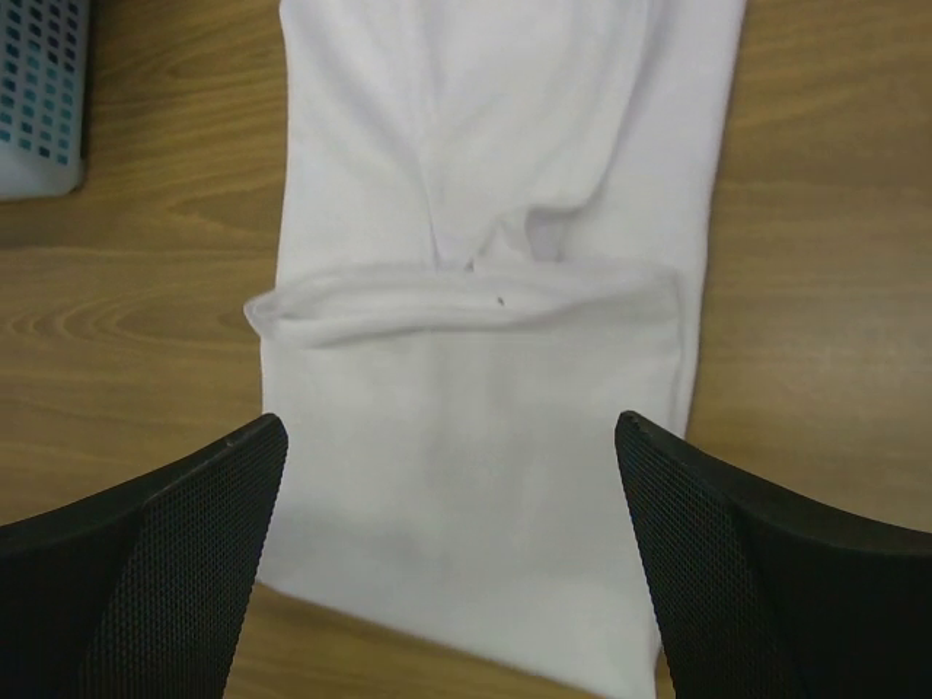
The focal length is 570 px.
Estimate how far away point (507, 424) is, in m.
0.281
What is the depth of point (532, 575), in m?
0.273
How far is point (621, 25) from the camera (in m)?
0.263
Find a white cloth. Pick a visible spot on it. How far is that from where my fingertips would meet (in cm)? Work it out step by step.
Where the fingertips would meet: pixel (446, 428), depth ~ 14.9 cm
White cloth: pixel (487, 291), depth ~ 27.6 cm
Ahead = object depth - fingertip depth = 27.6 - 14.9 = 12.7 cm
Right of the fingertips ~ 1.4 cm
Down from the fingertips ~ -4.9 cm
Straight-line distance = sqrt(ahead**2 + right**2 + down**2) = sqrt(12.7**2 + 1.4**2 + (-4.9)**2) = 13.7 cm
